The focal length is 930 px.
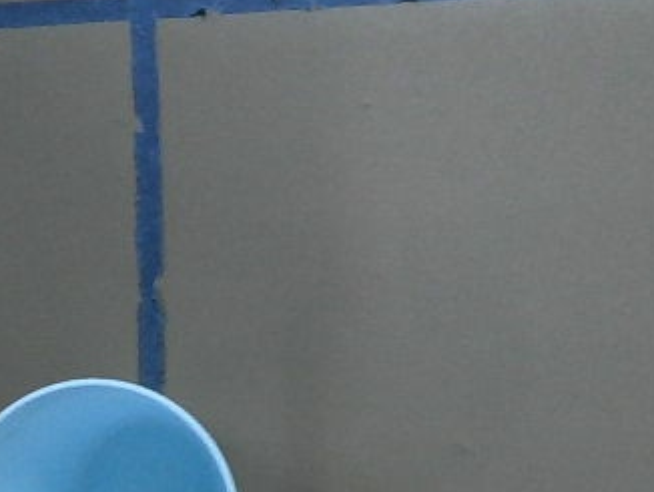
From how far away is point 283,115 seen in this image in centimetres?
33.8

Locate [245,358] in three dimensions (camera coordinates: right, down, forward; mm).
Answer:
(-29, 40, 326)

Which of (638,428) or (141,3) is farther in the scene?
(141,3)

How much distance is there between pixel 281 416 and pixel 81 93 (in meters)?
0.14

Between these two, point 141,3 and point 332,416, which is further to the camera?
point 141,3

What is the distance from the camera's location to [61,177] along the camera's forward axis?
334 mm

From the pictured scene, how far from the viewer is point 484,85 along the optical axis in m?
0.34

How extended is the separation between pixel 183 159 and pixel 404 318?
0.10 m

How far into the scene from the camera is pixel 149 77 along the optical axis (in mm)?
340

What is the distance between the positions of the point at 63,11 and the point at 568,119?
0.618 feet

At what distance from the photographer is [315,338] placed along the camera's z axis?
32.7 centimetres

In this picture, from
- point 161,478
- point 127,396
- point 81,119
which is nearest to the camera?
point 127,396

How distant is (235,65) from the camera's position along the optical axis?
340mm

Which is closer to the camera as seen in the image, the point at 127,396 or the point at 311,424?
the point at 127,396

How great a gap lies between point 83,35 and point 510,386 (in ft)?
0.66

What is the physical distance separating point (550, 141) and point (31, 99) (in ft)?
0.62

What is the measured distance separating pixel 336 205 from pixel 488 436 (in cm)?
9.6

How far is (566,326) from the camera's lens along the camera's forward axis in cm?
32.8

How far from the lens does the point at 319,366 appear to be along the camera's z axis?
32.5 cm

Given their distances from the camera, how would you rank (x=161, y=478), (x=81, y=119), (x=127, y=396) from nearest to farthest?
(x=127, y=396), (x=161, y=478), (x=81, y=119)

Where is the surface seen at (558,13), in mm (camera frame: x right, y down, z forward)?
(82, -83, 343)

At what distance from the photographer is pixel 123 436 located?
30.9 centimetres

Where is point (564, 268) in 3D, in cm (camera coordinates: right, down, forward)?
(8.2, 0.8, 33.0)
